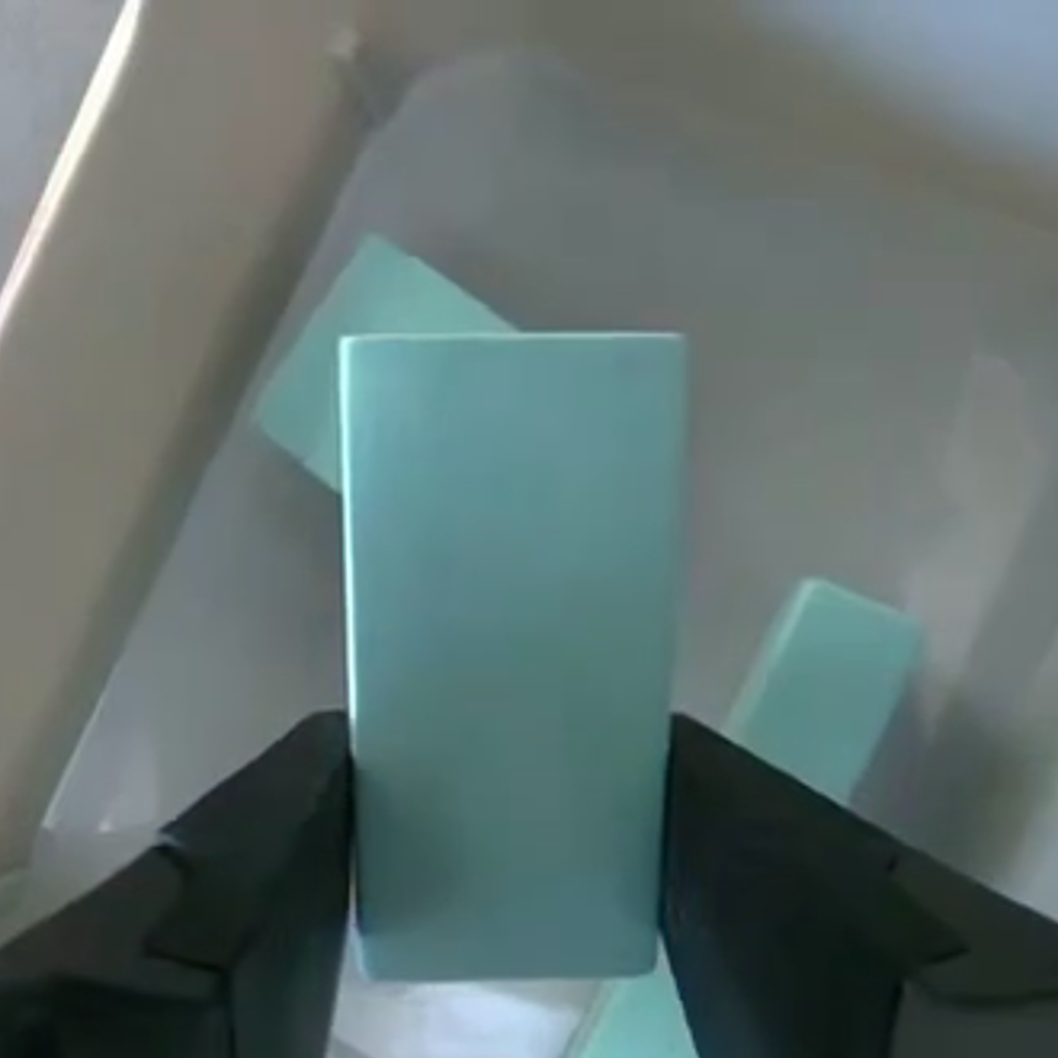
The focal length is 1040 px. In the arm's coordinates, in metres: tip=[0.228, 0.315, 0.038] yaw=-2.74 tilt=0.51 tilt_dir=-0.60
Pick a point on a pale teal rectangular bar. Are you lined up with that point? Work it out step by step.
Pale teal rectangular bar: pixel (511, 646)
Spot straight below the gripper: (511, 768)
Gap right in the picture ≈ 0.004 m
Gap up in the picture ≈ 0.012 m
Picture right, in the arm's axes = (cos(yaw), sin(yaw)) = (cos(-2.74), sin(-2.74)) = (-0.920, -0.391)
Picture up, in the arm's axes = (-sin(yaw), cos(yaw)) = (0.391, -0.920)
Move = gap right × picture right + gap up × picture up = 0.004 × (-0.920, -0.391) + 0.012 × (0.391, -0.920) = (0.001, -0.013) m
Goal = tip + move = (0.228, 0.315) + (0.001, -0.013) = (0.229, 0.302) m
Distance to move = √(0.001² + (-0.013)²) = 0.013 m
Lined up (within 0.02 m)? 0.013 < 0.02, so yes
